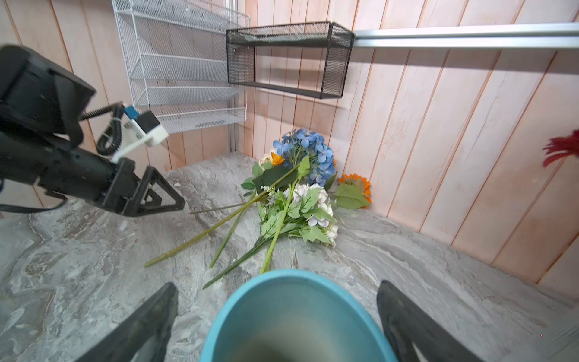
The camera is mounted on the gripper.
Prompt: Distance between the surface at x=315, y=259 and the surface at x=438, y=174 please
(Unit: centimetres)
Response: 34.1 cm

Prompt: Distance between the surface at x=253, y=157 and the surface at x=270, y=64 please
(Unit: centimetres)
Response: 33.5 cm

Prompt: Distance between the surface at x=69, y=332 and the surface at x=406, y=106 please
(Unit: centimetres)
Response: 69.5 cm

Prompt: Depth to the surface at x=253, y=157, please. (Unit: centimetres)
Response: 85.2 cm

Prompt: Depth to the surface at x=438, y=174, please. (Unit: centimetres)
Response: 45.9 cm

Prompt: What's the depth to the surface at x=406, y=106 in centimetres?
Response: 46.8 cm

